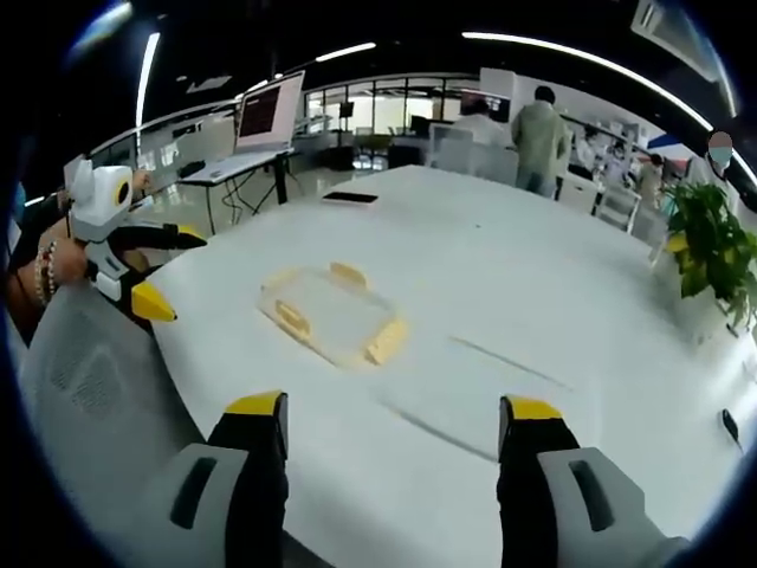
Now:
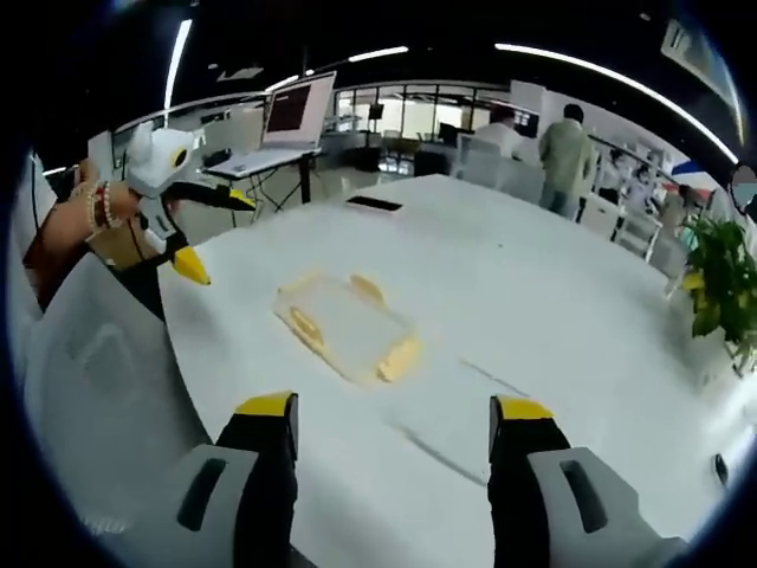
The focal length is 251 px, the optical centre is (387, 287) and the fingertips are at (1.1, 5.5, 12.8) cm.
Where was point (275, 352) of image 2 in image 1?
[261, 346]
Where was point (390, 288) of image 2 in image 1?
[372, 274]
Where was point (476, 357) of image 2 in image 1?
[463, 332]
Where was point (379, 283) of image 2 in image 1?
[361, 269]
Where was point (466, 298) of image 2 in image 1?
[448, 278]
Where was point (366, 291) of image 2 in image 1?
[348, 279]
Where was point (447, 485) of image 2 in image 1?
[447, 461]
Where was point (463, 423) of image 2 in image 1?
[456, 397]
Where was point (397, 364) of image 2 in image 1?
[384, 347]
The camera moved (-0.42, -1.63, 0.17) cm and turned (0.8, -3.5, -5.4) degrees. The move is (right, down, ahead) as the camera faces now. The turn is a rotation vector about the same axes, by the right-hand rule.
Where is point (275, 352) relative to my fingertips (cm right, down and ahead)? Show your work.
Match in image 1: (261, 346)
Lens distortion: too large to triangulate
Estimated depth ≈ 25.7 cm
Right of the camera ≈ -12.7 cm
Down from the camera ≈ 7.3 cm
From the fingertips = (right, down, depth) - fingertips = (-12.7, 7.3, 25.7) - (1.1, 5.5, 12.8) = (-13.8, 1.8, 12.9) cm
Between the fingers? no
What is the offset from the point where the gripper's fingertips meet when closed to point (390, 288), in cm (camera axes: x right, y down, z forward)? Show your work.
Match in image 1: (372, 274)
Lens distortion: small
Corrected for the turn = (372, 274) rotated by (-0.8, 3.5, 5.4) degrees = (388, 277)
Disparity in y = 277 - 288 = -11 px
Pixels from centre = 277 - 287 = -10 px
Depth = (focal length × move down - pixels from centre × move ahead) / disparity = (251 × (-1.63) - (-10) × 0.17) / (-11) = (-409.13 - (-1.7)) / (-11) = -407.43 / (-11) = 37.0 cm
Right of the camera ≈ 0.6 cm
Down from the camera ≈ 0.0 cm
From the fingertips = (right, down, depth) - fingertips = (0.6, 0.0, 37.0) - (1.1, 5.5, 12.8) = (-0.5, -5.5, 24.2) cm
Between the fingers? no
